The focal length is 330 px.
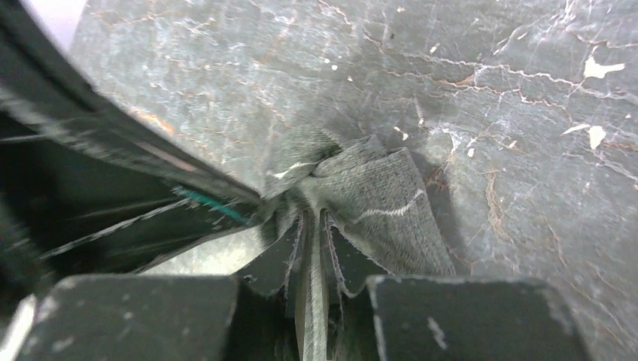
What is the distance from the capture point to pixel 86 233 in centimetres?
11.3

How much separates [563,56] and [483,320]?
0.14m

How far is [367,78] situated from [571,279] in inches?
4.95

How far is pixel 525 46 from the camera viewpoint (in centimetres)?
13.3

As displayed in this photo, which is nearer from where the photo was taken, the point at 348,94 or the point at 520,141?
the point at 520,141

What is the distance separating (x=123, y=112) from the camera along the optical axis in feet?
0.40

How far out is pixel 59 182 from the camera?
102mm

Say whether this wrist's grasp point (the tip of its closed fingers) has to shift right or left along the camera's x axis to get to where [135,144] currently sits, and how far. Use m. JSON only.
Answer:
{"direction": "left", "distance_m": 0.061}

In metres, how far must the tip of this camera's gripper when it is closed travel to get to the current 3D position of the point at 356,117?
0.06

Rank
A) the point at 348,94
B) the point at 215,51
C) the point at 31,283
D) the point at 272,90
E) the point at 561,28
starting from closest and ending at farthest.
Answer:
the point at 31,283 → the point at 561,28 → the point at 348,94 → the point at 272,90 → the point at 215,51

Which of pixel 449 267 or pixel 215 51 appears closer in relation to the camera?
pixel 449 267

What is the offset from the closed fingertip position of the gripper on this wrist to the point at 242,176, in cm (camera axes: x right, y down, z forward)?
(-4.9, -2.0, 7.3)

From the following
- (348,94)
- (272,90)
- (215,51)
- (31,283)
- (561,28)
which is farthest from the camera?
(215,51)

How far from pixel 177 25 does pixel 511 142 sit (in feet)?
0.93

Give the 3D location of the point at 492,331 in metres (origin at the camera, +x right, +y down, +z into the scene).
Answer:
(0.016, 0.014, 0.030)

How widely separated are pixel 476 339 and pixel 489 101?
13.4 cm

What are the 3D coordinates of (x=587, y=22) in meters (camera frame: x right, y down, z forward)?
(0.102, -0.060, 0.122)

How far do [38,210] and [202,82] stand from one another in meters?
0.18

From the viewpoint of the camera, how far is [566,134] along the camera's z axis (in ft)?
0.40

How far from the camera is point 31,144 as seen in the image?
0.09m

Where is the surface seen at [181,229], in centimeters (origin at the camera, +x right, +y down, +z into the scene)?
(-5.6, 2.0, 13.3)

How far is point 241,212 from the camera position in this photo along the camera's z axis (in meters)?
0.14

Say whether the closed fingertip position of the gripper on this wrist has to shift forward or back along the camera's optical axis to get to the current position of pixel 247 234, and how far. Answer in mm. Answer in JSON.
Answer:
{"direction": "forward", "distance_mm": 66}

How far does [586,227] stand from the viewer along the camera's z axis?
118 mm

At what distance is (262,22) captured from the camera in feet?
0.73

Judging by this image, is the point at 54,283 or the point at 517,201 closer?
the point at 54,283
